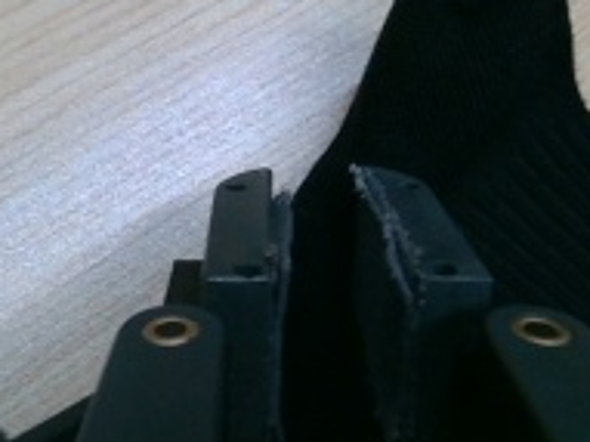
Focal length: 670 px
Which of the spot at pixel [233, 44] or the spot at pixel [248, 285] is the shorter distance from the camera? the spot at pixel [248, 285]
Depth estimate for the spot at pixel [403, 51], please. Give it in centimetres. 10.5 centimetres
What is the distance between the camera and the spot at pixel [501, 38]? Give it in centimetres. 10.4 centimetres
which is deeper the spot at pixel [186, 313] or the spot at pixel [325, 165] the spot at pixel [325, 165]
